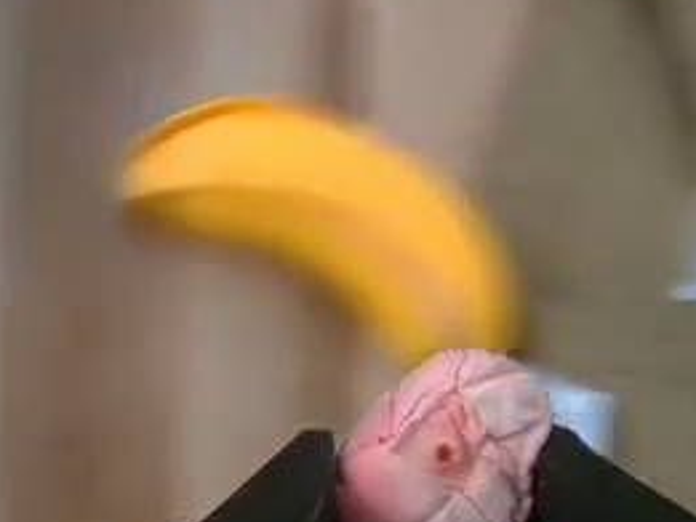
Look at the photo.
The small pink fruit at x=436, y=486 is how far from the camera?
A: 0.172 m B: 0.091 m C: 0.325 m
B
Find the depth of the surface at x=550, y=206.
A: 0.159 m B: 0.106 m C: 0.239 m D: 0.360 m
C
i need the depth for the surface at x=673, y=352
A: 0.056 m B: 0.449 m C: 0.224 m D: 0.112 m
C
